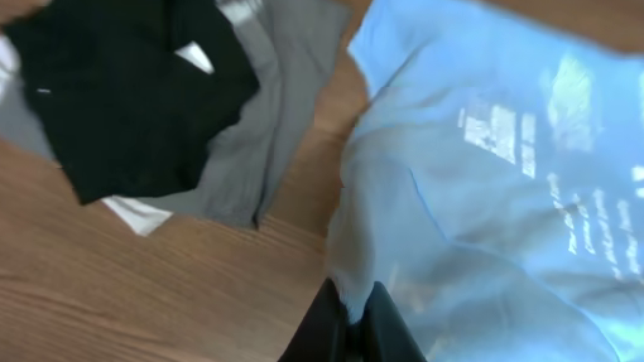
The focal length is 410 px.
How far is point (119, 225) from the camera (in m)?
0.45
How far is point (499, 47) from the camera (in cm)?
47.0
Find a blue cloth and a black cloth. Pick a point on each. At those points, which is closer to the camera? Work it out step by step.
Blue cloth: pixel (544, 216), depth ~ 42.8 cm
Black cloth: pixel (131, 107), depth ~ 37.4 cm
Depths: 37.4 < 42.8
Closer to the camera: black cloth
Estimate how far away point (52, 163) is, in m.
0.46
